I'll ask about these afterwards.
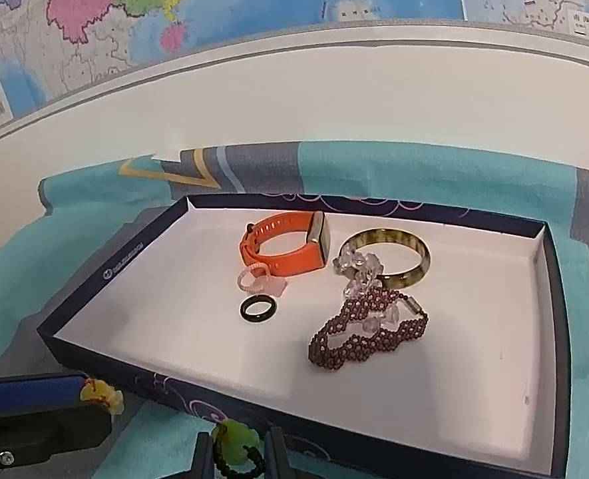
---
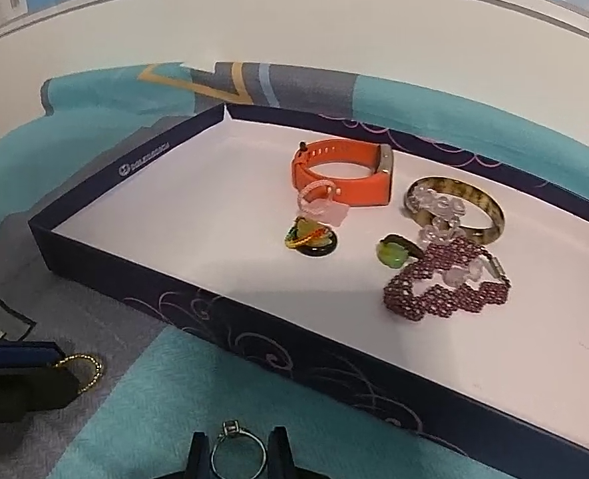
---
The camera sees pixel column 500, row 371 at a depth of 5.8 inches.
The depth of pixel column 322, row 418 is 5.1 inches.
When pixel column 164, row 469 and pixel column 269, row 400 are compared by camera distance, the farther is pixel column 269, row 400.
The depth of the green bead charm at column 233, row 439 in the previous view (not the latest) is 4.6 inches.
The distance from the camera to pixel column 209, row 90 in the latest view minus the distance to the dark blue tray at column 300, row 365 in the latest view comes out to 10.5 inches.
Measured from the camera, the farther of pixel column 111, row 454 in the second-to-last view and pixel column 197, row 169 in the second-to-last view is pixel column 197, row 169 in the second-to-last view.
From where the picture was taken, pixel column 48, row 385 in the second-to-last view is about 4.9 inches away.
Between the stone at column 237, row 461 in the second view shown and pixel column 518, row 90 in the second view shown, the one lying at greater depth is pixel column 518, row 90 in the second view shown.
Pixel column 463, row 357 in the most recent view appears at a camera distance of 6.0 inches.
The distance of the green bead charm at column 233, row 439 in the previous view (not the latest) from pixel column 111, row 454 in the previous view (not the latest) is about 4.0 inches.
